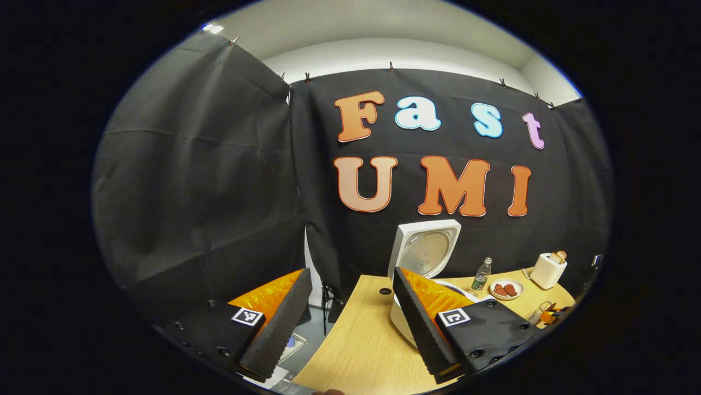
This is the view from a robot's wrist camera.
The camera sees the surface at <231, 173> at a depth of 20.9 in.
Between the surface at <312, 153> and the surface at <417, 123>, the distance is 23.7 in.
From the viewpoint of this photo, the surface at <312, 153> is 37.7 in away.
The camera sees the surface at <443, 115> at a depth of 27.6 in.
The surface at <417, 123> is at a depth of 29.5 in.
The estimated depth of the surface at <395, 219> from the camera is 32.5 in.
